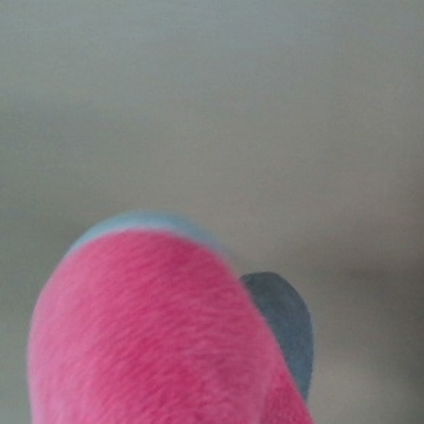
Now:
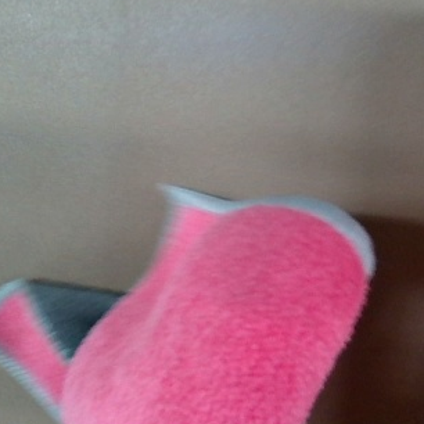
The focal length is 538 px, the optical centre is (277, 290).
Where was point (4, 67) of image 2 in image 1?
[274, 17]
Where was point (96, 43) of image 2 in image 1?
[336, 2]
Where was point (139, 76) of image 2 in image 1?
[361, 24]
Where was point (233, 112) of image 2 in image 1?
[421, 48]
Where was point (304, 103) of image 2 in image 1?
out of view
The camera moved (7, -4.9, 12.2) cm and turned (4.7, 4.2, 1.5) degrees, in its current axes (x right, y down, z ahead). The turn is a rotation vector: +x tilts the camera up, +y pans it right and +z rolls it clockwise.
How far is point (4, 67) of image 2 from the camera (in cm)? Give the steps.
Same point in image 1: (274, 17)
Lens distortion: small
With the camera's turn undone = (274, 17) rotated by (-4.7, -4.2, -1.5) degrees = (229, 70)
Shift in x = 229 - 4 = 225 px
Pixels from centre = 229 - 277 = -48 px
Depth = (focal length * move right - pixels from centre * move ahead) / shift = (538 * 7 - (-48) * 12.2) / 225 = (3766 - (-585.6)) / 225 = 4351.6 / 225 = 19.3 cm
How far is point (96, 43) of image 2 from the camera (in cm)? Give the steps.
Same point in image 1: (336, 2)
Lens distortion: small
With the camera's turn undone = (336, 2) rotated by (-4.7, -4.2, -1.5) degrees = (288, 57)
Shift in x = 288 - 96 = 192 px
Pixels from centre = 288 - 277 = 11 px
Depth = (focal length * move right - pixels from centre * move ahead) / shift = (538 * 7 - 11 * 12.2) / 192 = (3766 - 134.2) / 192 = 3631.8 / 192 = 18.9 cm
